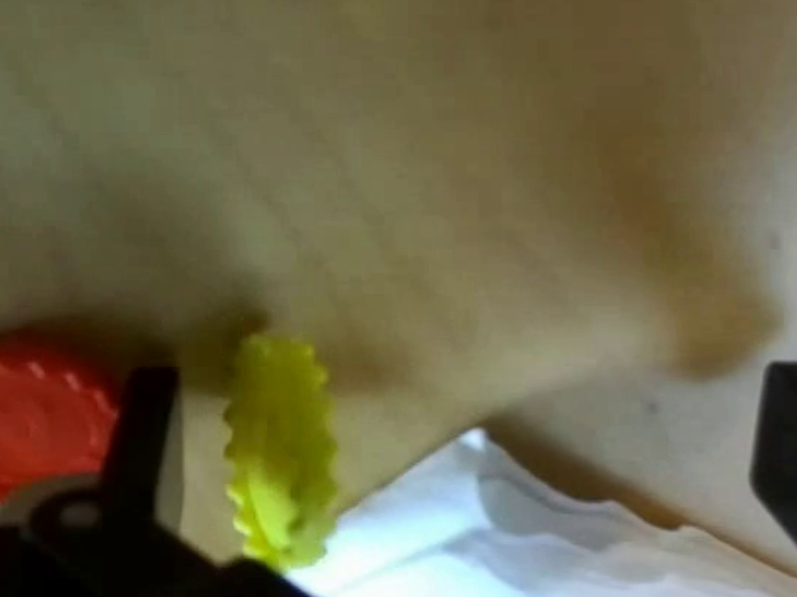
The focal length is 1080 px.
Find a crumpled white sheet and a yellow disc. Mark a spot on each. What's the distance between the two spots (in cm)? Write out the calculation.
Crumpled white sheet: at (576, 577), depth ≈ 18.2 cm
Yellow disc: at (284, 452), depth ≈ 14.7 cm
Gap across the image ≈ 5.7 cm
Depth gap = 18.2 − 14.7 = 3.5 cm
Distance = √(gap across the image² + depth gap²) = √(5.7² + 3.5²) = 6.7 cm
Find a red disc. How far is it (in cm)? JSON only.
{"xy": [13, 418], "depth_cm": 15.6}
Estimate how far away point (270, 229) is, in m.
0.142
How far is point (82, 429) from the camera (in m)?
0.157
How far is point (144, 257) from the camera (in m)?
0.144
